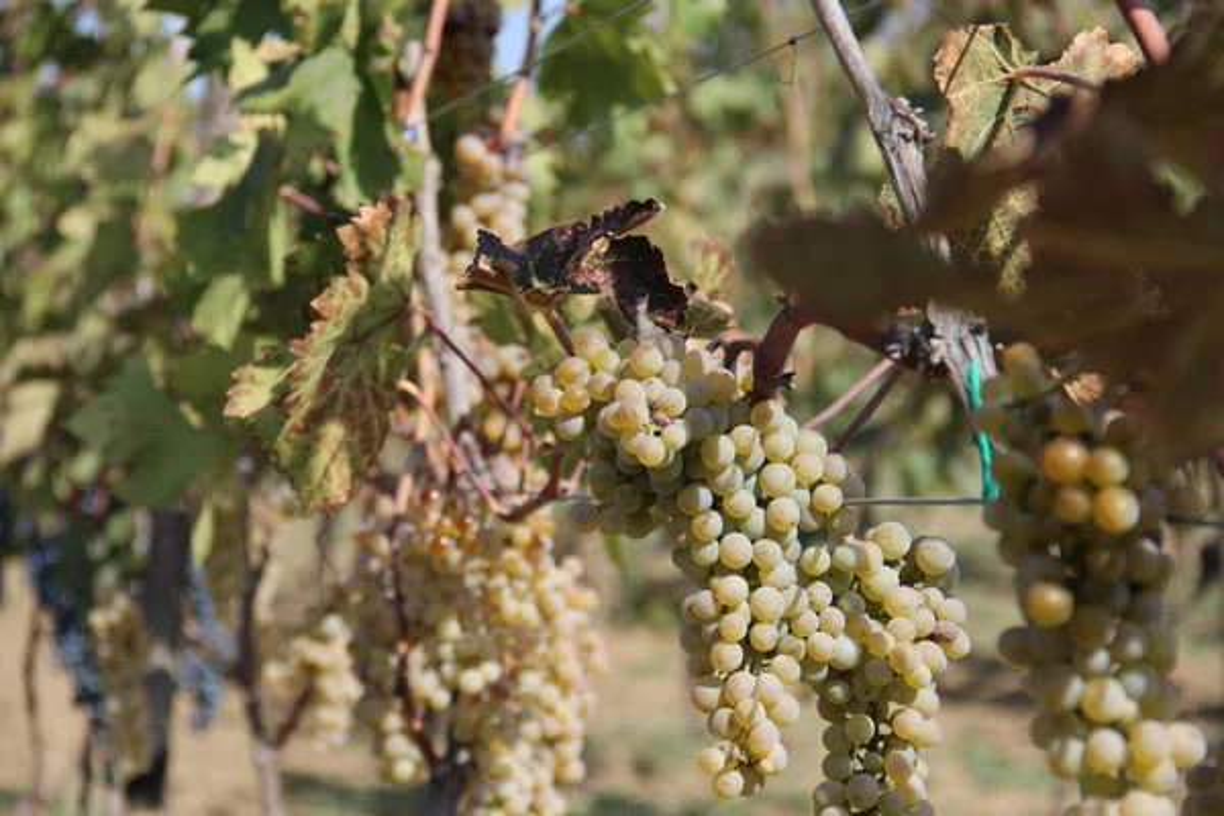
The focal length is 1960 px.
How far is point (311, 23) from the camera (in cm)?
99.9
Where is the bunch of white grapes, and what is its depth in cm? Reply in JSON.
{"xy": [766, 566], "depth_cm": 66.5}
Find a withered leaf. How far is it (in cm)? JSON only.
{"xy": [335, 366], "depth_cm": 80.5}
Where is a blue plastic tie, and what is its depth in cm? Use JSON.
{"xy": [982, 437], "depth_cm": 69.5}
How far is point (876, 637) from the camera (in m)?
0.66
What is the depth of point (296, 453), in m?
0.82
